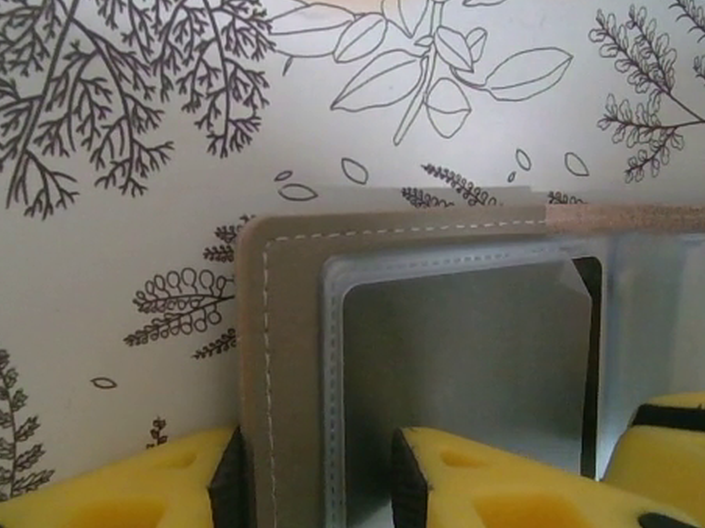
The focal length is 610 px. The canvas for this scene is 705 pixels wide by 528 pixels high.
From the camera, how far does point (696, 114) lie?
13.3cm

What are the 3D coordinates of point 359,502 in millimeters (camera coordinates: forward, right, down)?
(98, 1, 38)

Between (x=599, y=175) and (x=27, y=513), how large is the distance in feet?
0.364

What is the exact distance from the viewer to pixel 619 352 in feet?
0.397

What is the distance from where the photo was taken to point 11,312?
7.7cm

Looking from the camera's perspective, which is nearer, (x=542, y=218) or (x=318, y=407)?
(x=318, y=407)

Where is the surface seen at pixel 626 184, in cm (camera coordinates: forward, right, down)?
(12.5, 5.5, -1.6)

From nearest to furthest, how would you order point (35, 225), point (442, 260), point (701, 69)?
point (35, 225) < point (442, 260) < point (701, 69)

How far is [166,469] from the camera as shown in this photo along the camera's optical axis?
0.249 ft

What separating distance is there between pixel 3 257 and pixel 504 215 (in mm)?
79

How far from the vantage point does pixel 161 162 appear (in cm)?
8.3

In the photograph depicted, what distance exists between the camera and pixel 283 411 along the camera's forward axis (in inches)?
3.50

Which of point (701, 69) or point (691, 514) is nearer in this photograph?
point (691, 514)

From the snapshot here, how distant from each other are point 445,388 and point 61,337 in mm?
60

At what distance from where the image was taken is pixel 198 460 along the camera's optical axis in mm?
79

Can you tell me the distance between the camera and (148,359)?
0.283 feet

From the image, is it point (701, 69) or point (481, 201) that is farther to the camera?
point (701, 69)

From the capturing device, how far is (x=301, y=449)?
0.091 m

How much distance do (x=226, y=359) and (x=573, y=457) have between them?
69 millimetres

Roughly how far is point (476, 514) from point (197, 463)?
3.5 centimetres

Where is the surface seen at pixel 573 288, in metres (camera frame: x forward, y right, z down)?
(0.113, 0.040, 0.004)

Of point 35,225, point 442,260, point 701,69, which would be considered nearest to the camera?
point 35,225

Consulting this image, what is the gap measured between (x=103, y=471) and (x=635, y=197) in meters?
0.110
